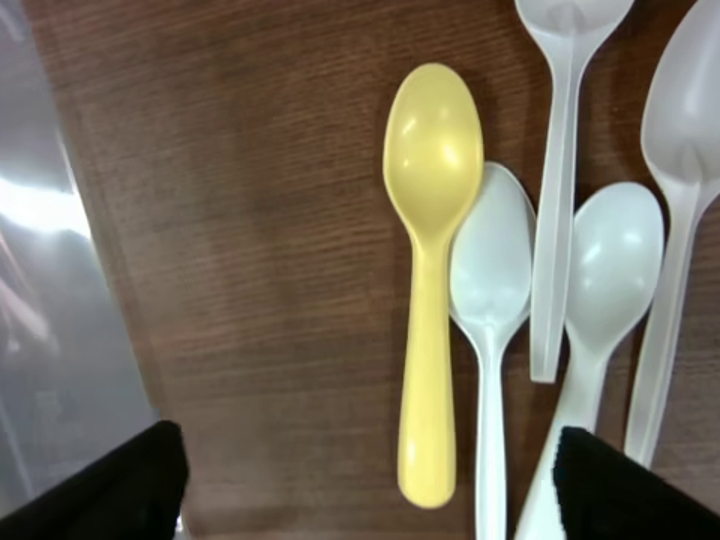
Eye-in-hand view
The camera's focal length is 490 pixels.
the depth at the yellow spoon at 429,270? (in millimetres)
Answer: 167 millimetres
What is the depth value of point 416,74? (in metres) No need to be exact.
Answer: 0.15 metres
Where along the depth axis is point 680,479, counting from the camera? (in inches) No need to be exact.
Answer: 7 inches
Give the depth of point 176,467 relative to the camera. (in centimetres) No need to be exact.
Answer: 9 centimetres
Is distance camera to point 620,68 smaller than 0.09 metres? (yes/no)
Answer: no
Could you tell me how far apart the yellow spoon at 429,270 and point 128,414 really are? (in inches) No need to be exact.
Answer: 6 inches
